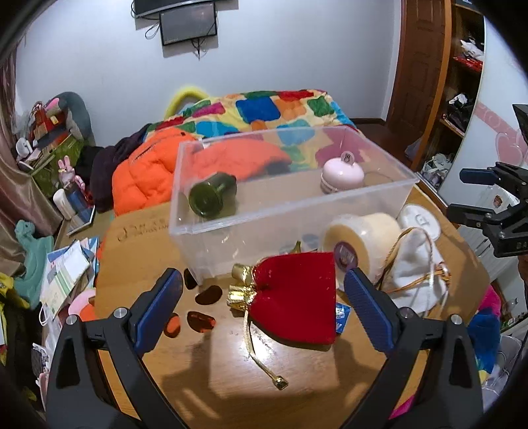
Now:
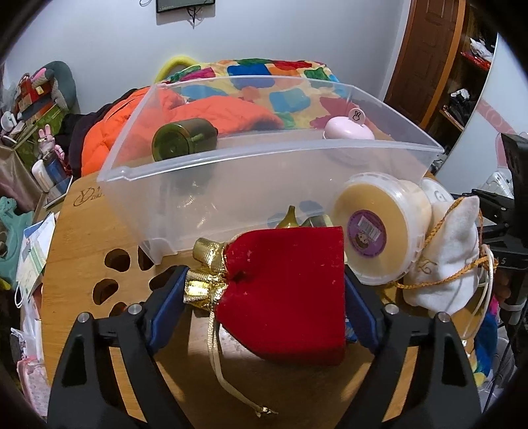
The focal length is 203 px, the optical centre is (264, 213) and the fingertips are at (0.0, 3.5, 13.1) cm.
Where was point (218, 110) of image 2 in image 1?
[234, 160]
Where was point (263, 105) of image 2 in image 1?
[271, 141]
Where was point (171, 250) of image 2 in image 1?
[211, 274]
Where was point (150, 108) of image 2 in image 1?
[184, 168]
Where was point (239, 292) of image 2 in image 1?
[264, 297]
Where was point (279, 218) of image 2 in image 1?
[288, 248]
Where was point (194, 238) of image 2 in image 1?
[229, 264]
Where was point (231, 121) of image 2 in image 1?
[245, 167]
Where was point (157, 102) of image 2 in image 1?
[187, 161]
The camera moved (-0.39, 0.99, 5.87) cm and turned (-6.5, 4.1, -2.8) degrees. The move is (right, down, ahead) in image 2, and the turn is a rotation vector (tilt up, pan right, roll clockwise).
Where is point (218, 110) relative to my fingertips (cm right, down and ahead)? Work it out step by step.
Same point in image 1: (234, 160)
Lens distortion: too large to triangulate
Estimated depth ≈ 20.6 cm
Right of the camera ≈ -5.2 cm
Down from the camera ≈ -11.7 cm
From the fingertips = (right, down, depth) - fingertips = (-5.2, -11.7, 20.6) - (0.0, 3.5, 13.1) = (-5.2, -15.2, 7.5) cm
Is that point where the fingertips would close? no
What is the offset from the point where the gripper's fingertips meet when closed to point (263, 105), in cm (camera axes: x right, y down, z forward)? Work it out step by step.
Same point in image 1: (271, 141)
Lens distortion: too large to triangulate
Estimated depth ≈ 21.7 cm
Right of the camera ≈ -0.1 cm
Down from the camera ≈ -12.8 cm
From the fingertips = (right, down, depth) - fingertips = (-0.1, -12.8, 21.7) - (0.0, 3.5, 13.1) = (-0.1, -16.3, 8.6) cm
Is that point where the fingertips would close? no
